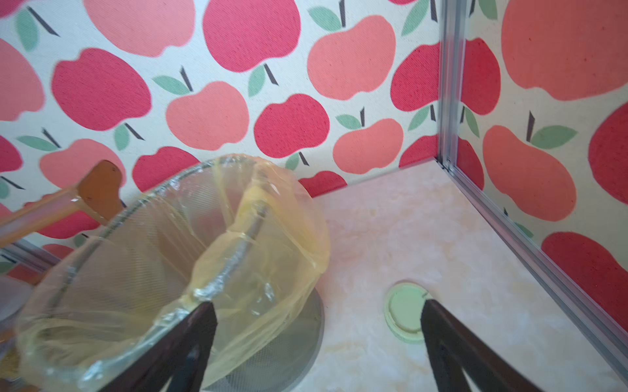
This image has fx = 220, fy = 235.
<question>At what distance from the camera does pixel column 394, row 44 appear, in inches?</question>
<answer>about 18.3 in</answer>
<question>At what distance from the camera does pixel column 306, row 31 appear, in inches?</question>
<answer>about 17.3 in</answer>
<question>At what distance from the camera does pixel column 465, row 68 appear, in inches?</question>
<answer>about 18.3 in</answer>
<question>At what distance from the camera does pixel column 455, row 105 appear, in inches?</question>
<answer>about 20.6 in</answer>
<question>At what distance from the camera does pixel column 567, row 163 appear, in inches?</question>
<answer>about 12.6 in</answer>
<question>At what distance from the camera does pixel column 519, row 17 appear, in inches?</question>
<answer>about 13.2 in</answer>
